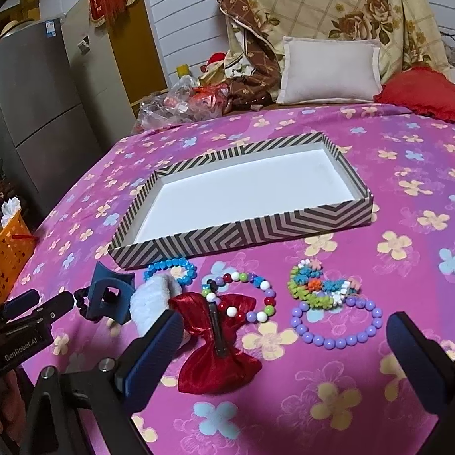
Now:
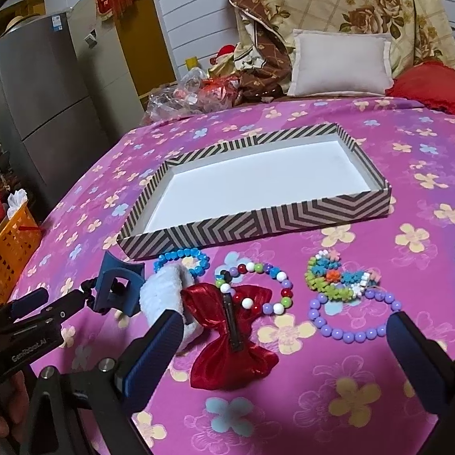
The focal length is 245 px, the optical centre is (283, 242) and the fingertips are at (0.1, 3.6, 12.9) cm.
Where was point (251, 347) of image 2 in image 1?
[235, 353]
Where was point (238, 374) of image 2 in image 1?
[223, 380]
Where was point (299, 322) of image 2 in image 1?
[282, 329]
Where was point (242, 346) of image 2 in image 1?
[227, 352]
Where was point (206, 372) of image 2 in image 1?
[193, 377]
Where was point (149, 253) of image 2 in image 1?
[138, 263]
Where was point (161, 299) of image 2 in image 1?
[150, 308]
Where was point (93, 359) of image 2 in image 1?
[89, 363]
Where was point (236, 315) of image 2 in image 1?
[221, 323]
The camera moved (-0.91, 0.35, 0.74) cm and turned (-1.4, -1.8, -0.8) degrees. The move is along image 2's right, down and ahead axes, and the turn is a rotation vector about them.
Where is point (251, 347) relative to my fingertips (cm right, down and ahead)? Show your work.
Match in image 1: (235, 353)
Lens distortion: too large to triangulate
Depth ≈ 17.4 cm
Right of the camera ≈ -2.4 cm
Down from the camera ≈ 8.0 cm
From the fingertips = (right, down, depth) - fingertips = (-2.4, 8.0, 17.4) - (0.1, 3.6, 12.9) = (-2.5, 4.4, 4.5) cm
Between the fingers? no
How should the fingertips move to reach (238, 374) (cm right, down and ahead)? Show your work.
Match in image 1: (223, 380)
Lens distortion: too large to triangulate
Depth ≈ 15.1 cm
Right of the camera ≈ -3.1 cm
Down from the camera ≈ 9.3 cm
From the fingertips = (right, down, depth) - fingertips = (-3.1, 9.3, 15.1) - (0.1, 3.6, 12.9) = (-3.2, 5.7, 2.2) cm
Between the fingers? no
